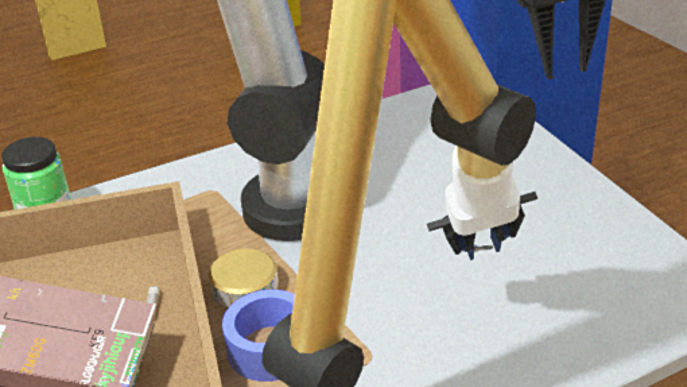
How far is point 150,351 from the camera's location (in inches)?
46.56

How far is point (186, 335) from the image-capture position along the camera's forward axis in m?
1.201

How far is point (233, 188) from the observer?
1448 millimetres

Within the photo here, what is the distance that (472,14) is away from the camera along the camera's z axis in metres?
2.169

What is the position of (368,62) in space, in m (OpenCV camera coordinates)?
(0.021, -0.110, 0.826)

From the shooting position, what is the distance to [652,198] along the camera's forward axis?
283.3 cm

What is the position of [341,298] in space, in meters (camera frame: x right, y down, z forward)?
(-0.002, 0.099, 0.932)

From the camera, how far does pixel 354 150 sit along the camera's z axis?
0.861m

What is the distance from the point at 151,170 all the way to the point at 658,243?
0.741 m

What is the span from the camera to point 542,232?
1.334m

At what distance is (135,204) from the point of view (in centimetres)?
132.5

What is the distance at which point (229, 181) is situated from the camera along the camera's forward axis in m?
1.462

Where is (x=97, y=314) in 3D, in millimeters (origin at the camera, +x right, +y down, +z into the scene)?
(-274, 135, 1121)
